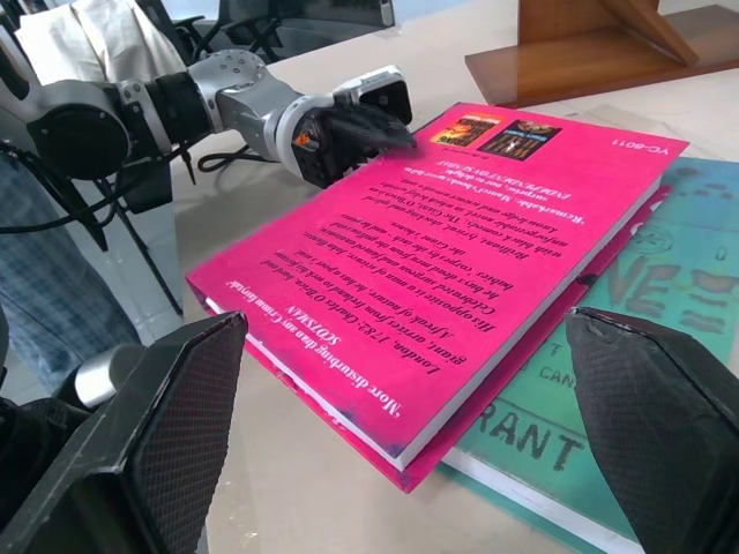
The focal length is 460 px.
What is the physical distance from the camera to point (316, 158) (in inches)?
13.20

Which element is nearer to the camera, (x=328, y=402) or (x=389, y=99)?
(x=328, y=402)

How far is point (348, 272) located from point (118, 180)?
11.24 inches

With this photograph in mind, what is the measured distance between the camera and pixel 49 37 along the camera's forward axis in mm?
1141

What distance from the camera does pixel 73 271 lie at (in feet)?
2.676

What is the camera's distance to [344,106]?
332mm

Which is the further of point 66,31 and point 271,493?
point 66,31

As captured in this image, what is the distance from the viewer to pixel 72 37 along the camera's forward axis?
1166mm

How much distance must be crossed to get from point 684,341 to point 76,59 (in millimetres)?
1497

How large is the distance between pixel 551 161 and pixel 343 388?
0.589ft

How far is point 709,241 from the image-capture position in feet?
0.729

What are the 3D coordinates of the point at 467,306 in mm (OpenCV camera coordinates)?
(43, 11, 190)

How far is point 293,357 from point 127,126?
0.988 ft

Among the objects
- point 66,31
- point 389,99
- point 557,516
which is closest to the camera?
point 557,516

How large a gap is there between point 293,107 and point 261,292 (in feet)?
0.600

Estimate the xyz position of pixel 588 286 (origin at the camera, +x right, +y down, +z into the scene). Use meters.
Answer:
(0.107, 0.004, 0.215)

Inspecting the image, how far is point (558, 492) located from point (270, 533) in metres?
0.117

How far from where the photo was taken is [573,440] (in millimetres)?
165

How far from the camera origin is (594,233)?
0.677 ft

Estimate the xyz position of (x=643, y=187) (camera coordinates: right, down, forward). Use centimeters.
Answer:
(13.8, -4.5, 22.3)

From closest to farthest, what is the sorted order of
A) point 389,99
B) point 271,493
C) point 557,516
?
1. point 557,516
2. point 271,493
3. point 389,99

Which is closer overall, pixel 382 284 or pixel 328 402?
pixel 328 402

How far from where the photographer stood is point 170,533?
0.208 feet
